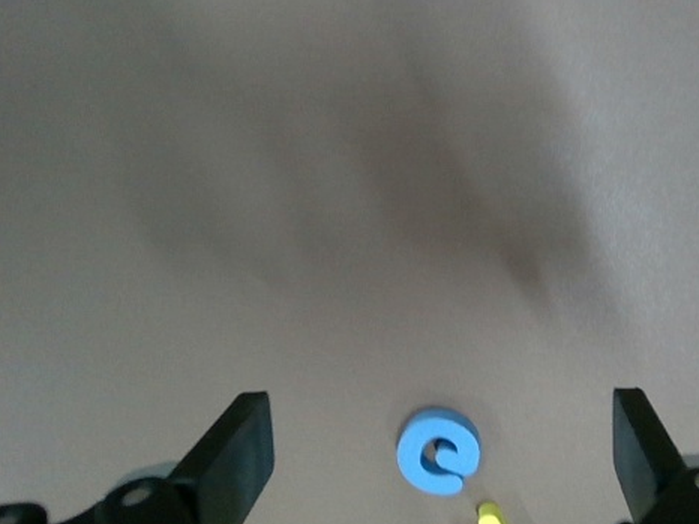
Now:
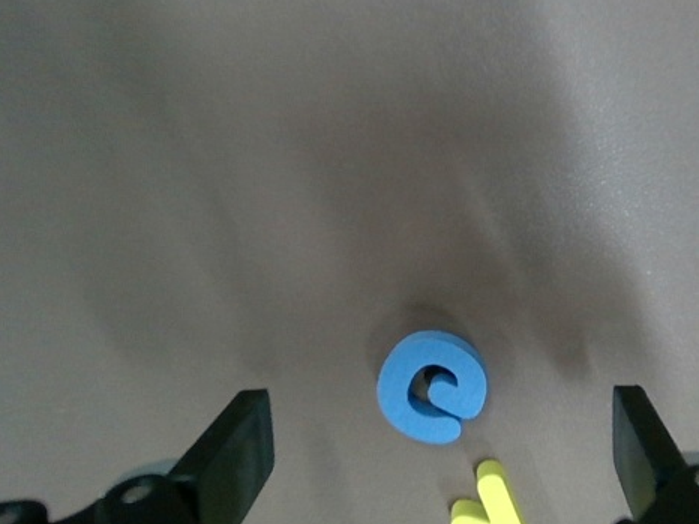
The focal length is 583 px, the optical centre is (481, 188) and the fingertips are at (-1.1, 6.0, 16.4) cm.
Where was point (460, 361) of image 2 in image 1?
[458, 433]
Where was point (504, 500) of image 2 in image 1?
out of view
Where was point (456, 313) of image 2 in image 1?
[454, 395]
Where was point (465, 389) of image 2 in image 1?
[464, 454]
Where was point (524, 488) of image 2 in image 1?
[517, 522]
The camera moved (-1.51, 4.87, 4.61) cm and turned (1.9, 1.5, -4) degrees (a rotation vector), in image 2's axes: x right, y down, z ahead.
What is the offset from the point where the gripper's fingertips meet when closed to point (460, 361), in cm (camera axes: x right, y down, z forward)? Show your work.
In image 1: (458, 433)
Lens distortion: small
With the camera's turn undone = (458, 433) rotated by (-1.9, -1.5, 4) degrees = (424, 454)
Parallax in y = 454 - 361 = 93 px
Pixels from centre = 454 - 188 = 266 px
Depth = (focal length * move down - pixels from centre * move ahead) / parallax = (583 * 4.87 - 266 * 4.61) / 93 = (2839.21 - 1226.26) / 93 = 1612.95 / 93 = 17.3 cm
Right of the camera = (x - centre x) * depth / focal length = (460 - 481) * 17.3 / 583 = -0.6 cm
Down from the camera = (y - centre y) * depth / focal length = (361 - 188) * 17.3 / 583 = 5.1 cm
From the fingertips = (right, down, depth) - fingertips = (-0.6, 5.1, 17.3) - (-1.1, 6.0, 16.4) = (0.5, -0.9, 0.9) cm
Between the fingers? maybe
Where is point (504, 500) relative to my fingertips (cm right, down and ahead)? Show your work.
In image 1: out of view, so can't triangulate
Depth by eye: about 17.7 cm
Right of the camera = (x - centre x) * depth / focal length = (504 - 481) * 17.7 / 583 = 0.7 cm
Down from the camera = (y - centre y) * depth / focal length = (500 - 188) * 17.7 / 583 = 9.5 cm
From the fingertips = (right, down, depth) - fingertips = (0.7, 9.5, 17.7) - (-1.1, 6.0, 16.4) = (1.8, 3.5, 1.3) cm
Between the fingers? no
